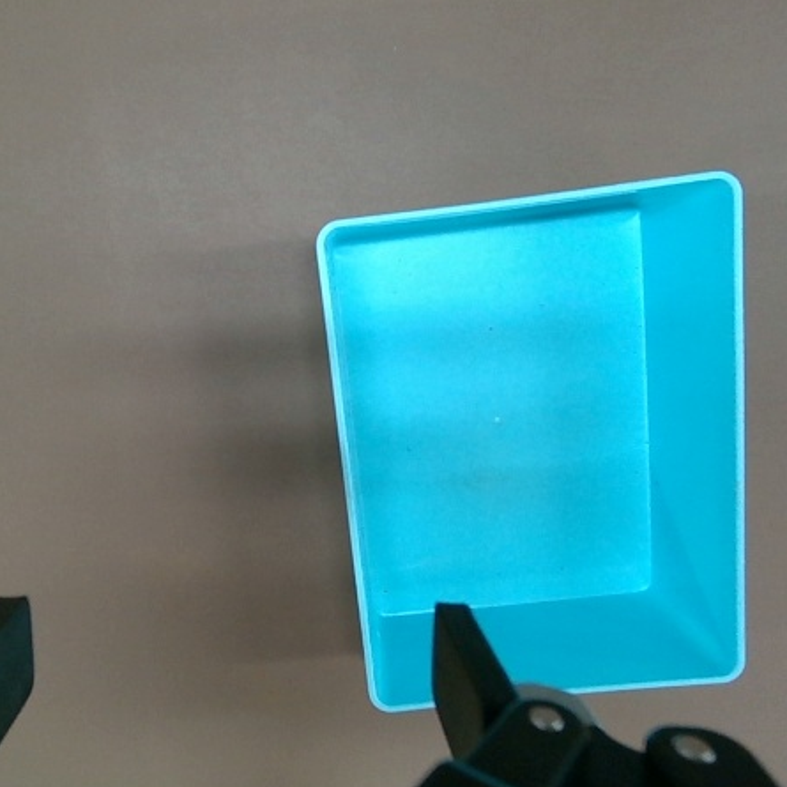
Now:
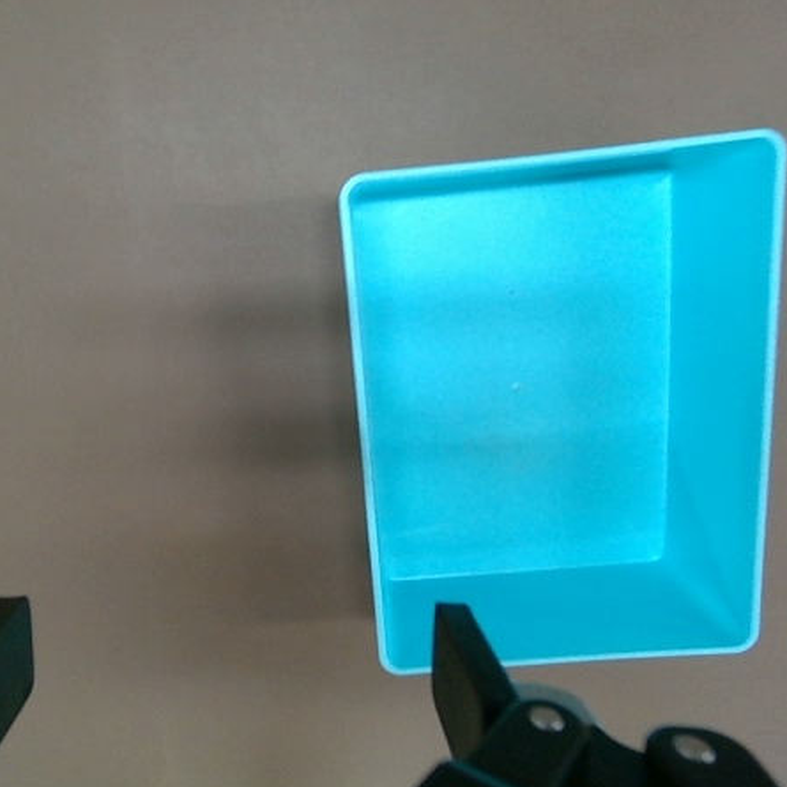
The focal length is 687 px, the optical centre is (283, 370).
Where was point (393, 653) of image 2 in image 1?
[383, 689]
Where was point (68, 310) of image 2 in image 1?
[56, 354]
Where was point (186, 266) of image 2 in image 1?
[172, 309]
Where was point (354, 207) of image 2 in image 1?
[332, 251]
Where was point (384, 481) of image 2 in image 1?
[371, 517]
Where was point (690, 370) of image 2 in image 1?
[666, 401]
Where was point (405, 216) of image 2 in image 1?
[384, 257]
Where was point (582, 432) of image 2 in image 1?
[564, 464]
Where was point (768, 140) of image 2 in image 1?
[725, 181]
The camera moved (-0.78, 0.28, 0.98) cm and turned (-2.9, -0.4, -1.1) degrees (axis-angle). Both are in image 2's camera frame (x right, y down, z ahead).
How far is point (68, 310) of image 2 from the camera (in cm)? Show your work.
Match in image 1: (56, 354)
Lens distortion: small
Without the rotation = (56, 354) rotated by (2.9, 0.4, 1.1) degrees = (61, 315)
Parallax in x = 61 - 68 = -7 px, too small to triangulate
Estimated depth: about 50.4 cm
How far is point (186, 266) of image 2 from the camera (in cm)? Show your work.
Match in image 1: (172, 309)
Lens distortion: small
Without the rotation = (172, 309) rotated by (2.9, 0.4, 1.1) degrees = (178, 272)
Parallax in x = 178 - 186 = -8 px, too small to triangulate
Estimated depth: about 49.2 cm
